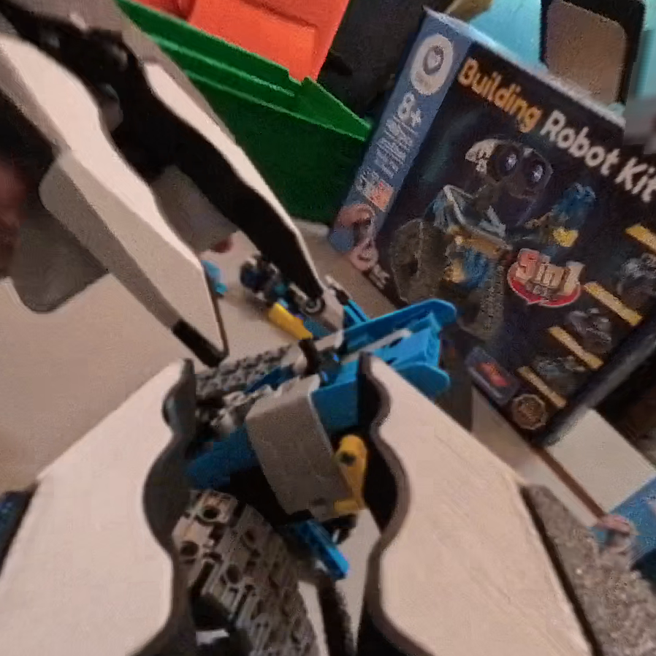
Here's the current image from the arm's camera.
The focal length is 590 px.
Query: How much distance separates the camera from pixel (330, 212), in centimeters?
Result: approx. 71.1 cm
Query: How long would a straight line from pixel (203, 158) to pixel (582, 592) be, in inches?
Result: approx. 7.7 in
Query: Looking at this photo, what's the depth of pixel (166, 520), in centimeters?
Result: approx. 9.2 cm
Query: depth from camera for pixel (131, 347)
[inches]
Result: approx. 13.9 in
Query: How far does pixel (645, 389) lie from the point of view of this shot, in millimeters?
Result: approx. 1759 mm
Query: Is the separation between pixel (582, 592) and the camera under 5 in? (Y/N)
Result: Y
